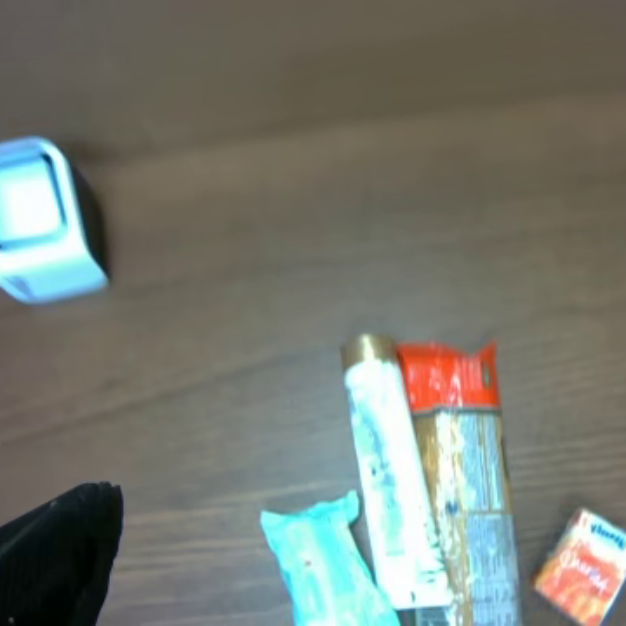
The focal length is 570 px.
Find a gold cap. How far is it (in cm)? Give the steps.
Position in the image: (369, 346)
Edge pixels: (341, 354), (395, 344)
Size in pixels = sqrt((395 - 341)^2 + (354 - 344)^2) = 55 px
True size: about 4.7 cm
Depth = focal length * true size / size in pixels = 570 * 4.7 / 55 = 48.7 cm
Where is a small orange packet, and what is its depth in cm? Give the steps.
Position in the image: (578, 581)
Edge pixels: (555, 548), (619, 588)
Size in pixels = sqrt((619 - 555)^2 + (588 - 548)^2) = 75 px
True size: about 5.3 cm
Depth = focal length * true size / size in pixels = 570 * 5.3 / 75 = 40.3 cm
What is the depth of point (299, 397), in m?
0.51
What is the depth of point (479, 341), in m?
0.52
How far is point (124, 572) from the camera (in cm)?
45.7
